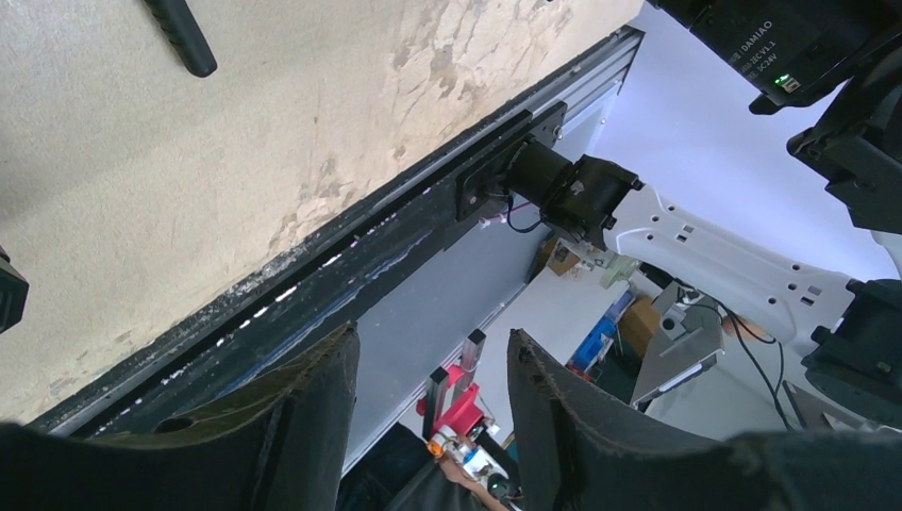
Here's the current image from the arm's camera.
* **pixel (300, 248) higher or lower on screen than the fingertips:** higher
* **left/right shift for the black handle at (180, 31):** left: 100mm
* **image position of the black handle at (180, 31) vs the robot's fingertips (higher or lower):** higher
